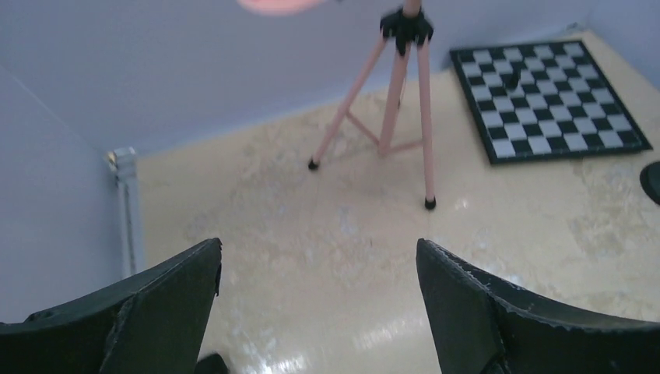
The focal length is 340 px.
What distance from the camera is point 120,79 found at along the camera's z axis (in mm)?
555

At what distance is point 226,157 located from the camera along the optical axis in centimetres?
66.6

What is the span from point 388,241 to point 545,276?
0.261m

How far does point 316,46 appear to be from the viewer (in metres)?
0.641

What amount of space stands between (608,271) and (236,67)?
733 millimetres

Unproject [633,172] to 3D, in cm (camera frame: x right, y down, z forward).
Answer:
(57.2, -3.3, 63.4)

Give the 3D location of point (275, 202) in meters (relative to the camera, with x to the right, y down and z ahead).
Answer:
(-0.110, 0.024, 0.617)

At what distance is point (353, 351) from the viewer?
49.9 centimetres

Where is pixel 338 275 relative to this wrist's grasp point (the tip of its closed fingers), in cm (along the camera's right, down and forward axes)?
(1.2, 11.7, 40.5)

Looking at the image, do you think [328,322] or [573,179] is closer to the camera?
[328,322]

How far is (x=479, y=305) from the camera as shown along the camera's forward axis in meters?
0.084

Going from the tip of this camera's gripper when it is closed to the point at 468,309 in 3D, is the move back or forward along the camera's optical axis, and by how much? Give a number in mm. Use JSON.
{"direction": "back", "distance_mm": 56}

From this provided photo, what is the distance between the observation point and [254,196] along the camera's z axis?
623 mm

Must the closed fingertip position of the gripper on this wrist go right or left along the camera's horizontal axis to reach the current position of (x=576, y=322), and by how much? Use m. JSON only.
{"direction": "right", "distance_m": 0.052}

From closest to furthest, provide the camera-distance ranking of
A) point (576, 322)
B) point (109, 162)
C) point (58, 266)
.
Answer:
point (576, 322) → point (58, 266) → point (109, 162)

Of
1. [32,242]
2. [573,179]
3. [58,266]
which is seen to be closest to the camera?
[32,242]

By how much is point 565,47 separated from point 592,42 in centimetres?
10.4

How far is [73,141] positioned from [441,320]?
0.699 m

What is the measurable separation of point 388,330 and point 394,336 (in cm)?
1.1

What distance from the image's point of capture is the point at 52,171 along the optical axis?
508 mm

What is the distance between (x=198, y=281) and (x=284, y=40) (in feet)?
1.883

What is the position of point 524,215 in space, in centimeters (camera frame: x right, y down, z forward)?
(33.9, 4.6, 59.7)

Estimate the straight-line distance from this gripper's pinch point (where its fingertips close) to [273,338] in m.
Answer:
0.423

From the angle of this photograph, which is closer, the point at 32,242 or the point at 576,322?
the point at 576,322

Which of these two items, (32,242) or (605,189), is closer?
(32,242)

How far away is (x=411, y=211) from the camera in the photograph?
1.985 ft

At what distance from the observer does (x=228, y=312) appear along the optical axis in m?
0.527
